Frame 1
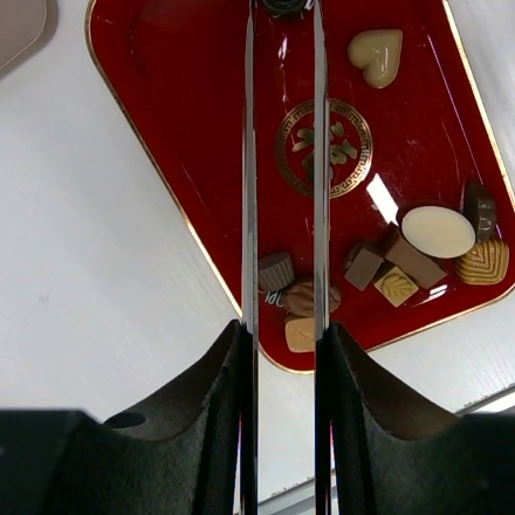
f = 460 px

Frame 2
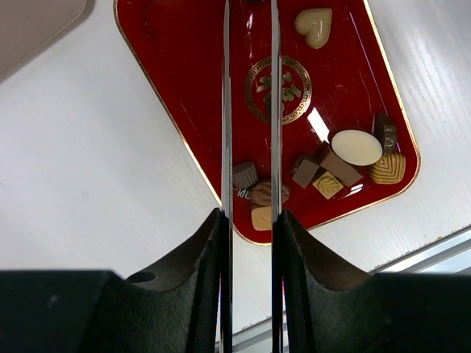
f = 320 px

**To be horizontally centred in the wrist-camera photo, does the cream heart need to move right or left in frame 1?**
Left.

